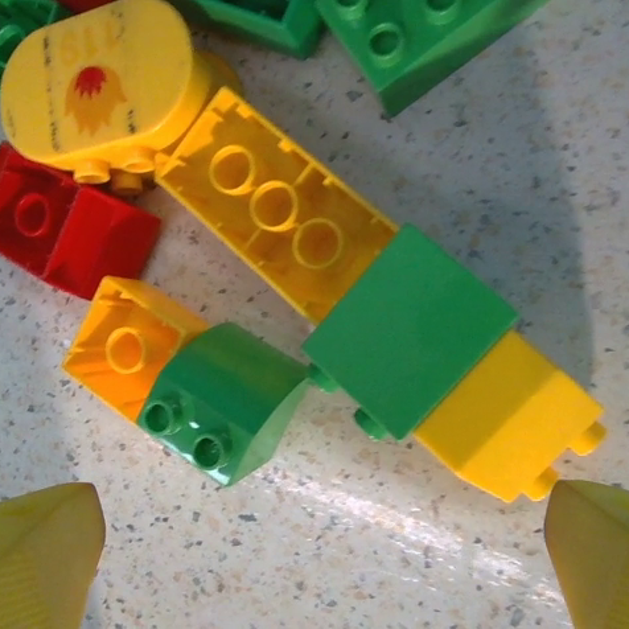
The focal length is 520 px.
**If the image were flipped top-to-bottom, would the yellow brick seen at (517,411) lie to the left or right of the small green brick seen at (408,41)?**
right

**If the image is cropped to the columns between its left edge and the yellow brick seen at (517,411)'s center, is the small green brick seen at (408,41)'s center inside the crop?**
yes

